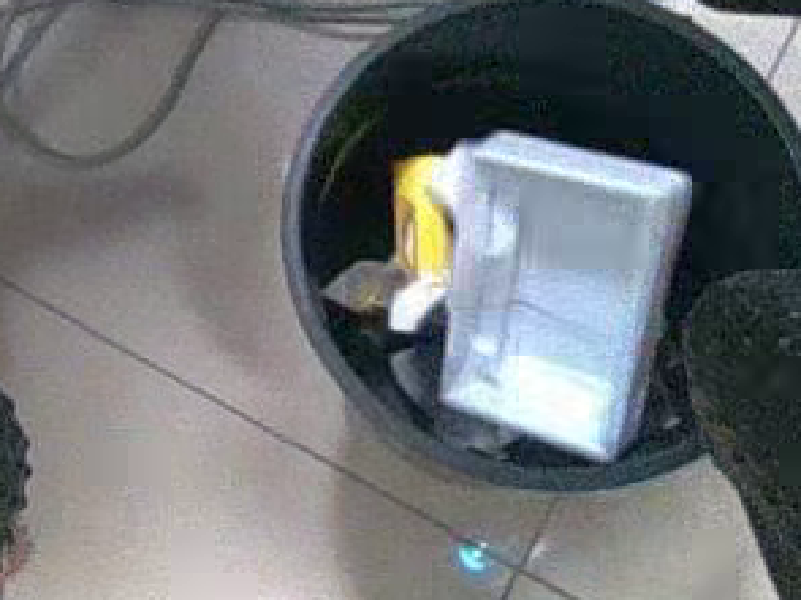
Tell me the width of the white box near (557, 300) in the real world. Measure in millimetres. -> 104 mm.
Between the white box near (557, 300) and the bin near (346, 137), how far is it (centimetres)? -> 13.3 cm.
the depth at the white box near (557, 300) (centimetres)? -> 55.2 cm.
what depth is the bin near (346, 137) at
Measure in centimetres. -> 55.7 cm.
